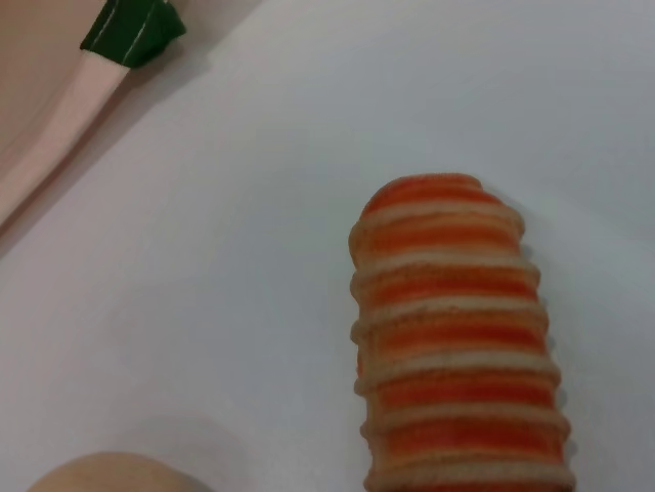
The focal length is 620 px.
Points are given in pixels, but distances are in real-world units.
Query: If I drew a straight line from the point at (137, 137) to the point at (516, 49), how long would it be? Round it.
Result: ~18 centimetres
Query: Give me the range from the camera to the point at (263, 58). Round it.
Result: ~30 centimetres
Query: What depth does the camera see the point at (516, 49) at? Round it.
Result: ~28 centimetres
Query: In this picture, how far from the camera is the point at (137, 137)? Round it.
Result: ~29 centimetres
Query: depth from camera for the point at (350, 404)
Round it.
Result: ~22 centimetres
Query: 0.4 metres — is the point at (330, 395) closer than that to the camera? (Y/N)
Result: Y
